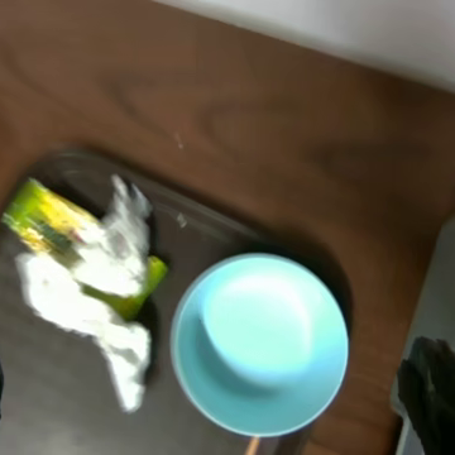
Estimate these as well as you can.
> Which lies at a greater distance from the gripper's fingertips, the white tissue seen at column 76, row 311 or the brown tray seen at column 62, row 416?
the brown tray
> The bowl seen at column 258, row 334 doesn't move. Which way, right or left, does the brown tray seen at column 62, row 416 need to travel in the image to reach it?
right
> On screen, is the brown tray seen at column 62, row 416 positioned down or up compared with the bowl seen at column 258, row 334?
down
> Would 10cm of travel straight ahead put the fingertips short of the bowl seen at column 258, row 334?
yes
